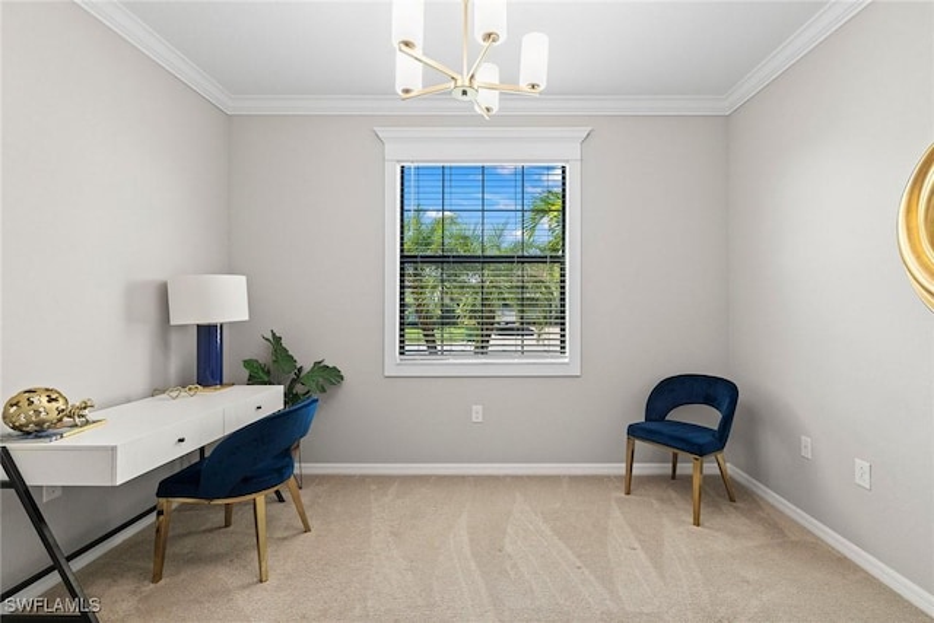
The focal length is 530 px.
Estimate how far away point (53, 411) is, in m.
2.006
